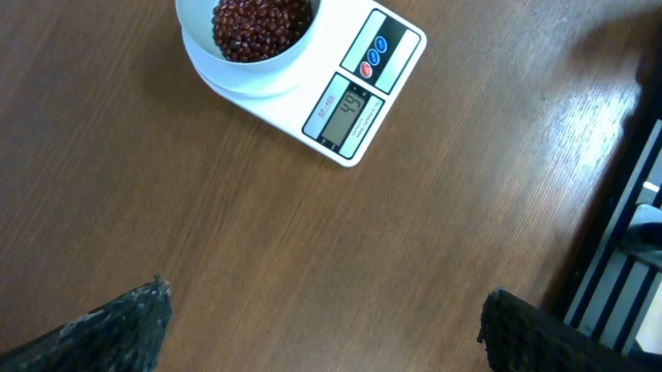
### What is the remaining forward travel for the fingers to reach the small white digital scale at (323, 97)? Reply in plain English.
To be level with the small white digital scale at (323, 97), the gripper must still advance 25.5 cm.

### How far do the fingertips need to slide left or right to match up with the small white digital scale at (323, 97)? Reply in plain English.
The left/right gap between the gripper fingers and the small white digital scale at (323, 97) measures 0.8 cm left.

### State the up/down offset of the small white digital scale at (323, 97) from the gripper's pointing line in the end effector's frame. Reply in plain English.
From the hand camera's perspective, the small white digital scale at (323, 97) is offset from the gripper centerline by 0.7 cm up.

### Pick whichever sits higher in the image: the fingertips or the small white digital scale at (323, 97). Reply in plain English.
The small white digital scale at (323, 97) is higher in the image.

